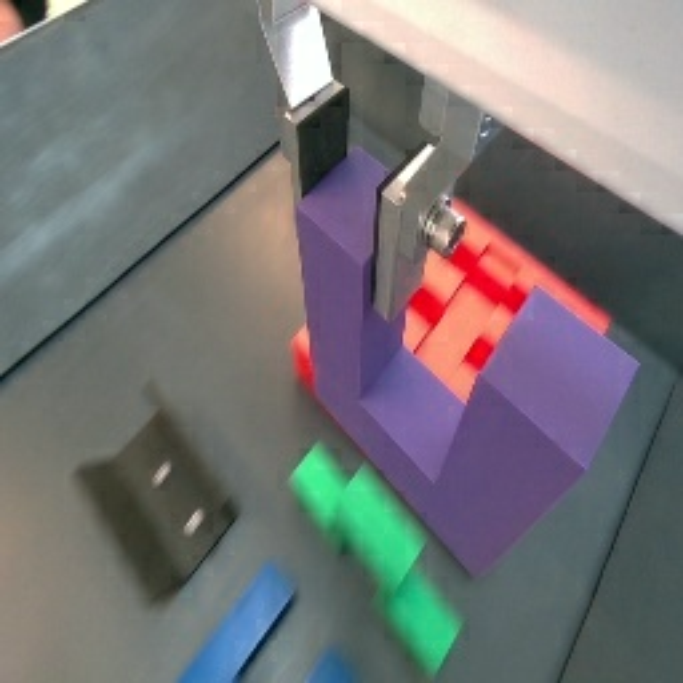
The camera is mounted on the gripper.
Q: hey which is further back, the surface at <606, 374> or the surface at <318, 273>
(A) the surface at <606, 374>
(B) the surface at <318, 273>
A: B
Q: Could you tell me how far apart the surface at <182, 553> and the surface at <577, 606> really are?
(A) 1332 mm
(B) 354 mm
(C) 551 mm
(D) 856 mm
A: B
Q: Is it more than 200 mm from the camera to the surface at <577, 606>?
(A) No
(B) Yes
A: B
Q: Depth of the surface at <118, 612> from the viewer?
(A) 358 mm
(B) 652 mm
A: A
